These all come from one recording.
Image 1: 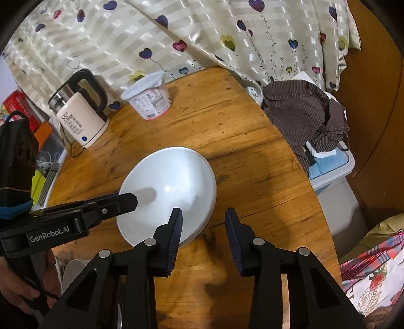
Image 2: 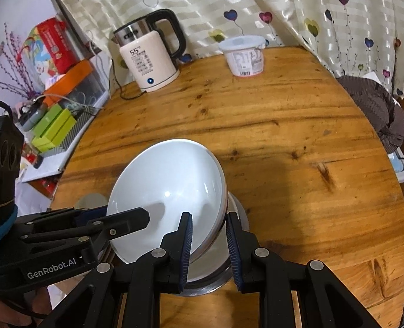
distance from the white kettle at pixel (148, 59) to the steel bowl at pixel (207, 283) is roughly 53.9 cm
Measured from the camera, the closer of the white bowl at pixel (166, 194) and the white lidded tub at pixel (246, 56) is the white bowl.
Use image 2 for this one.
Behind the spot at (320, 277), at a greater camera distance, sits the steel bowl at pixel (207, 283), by 8.6 cm.
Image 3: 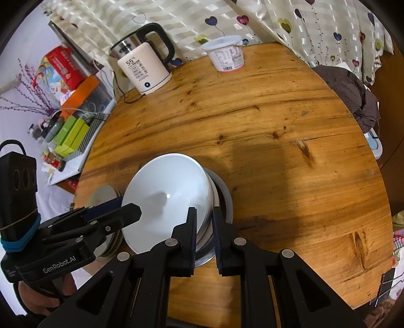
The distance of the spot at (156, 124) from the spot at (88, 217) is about 27.6 cm.
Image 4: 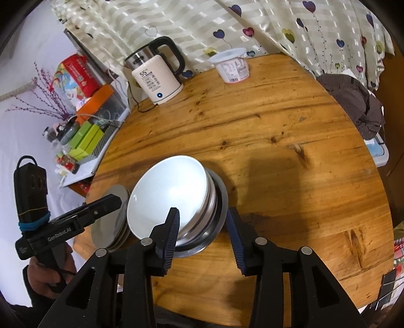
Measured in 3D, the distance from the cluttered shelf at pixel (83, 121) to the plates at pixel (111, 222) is 68.7 cm.
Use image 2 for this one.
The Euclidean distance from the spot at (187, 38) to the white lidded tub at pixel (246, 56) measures 28.2 cm.
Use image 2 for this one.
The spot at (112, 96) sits 66.4 cm from the camera.
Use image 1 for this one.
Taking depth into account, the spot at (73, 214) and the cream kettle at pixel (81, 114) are 46.4 cm apart.
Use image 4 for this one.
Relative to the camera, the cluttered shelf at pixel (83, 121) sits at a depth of 63.0 cm.
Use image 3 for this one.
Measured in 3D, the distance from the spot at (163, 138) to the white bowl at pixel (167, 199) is 17.7 cm.
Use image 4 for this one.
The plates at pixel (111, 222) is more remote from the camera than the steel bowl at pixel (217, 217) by 11.0 cm.
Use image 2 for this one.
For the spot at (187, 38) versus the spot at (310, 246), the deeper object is the spot at (187, 38).
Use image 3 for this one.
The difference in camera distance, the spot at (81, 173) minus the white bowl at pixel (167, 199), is 26.3 cm.
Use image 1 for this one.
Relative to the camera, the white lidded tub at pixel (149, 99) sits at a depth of 30.2 cm.
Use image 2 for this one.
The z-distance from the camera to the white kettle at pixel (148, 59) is 44.7 cm.
